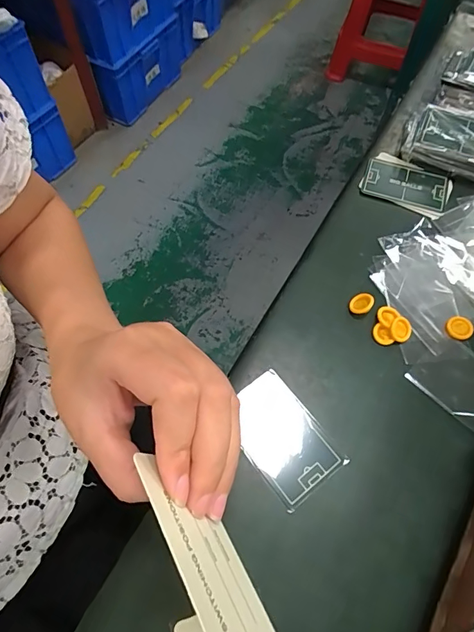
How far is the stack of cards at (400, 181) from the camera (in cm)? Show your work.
Opposite edges: (365, 170), (448, 200)
Physical span ≈ 9.2 cm
Apparent span = √((448 - 365)² + (200 - 170)²) = 88 px
Focal length ≈ 400 px
Distance = focal length · physical span / apparent span = 400 · 9.2 / 88 = 41.8 cm
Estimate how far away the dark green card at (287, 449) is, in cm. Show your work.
Opposite edges: (241, 390), (318, 486)
Physical span ≈ 9.1 cm
Apparent span = √((318 - 241)² + (486 - 390)²) = 123 px
Distance = focal length · physical span / apparent span = 400 · 9.1 / 123 = 29.6 cm
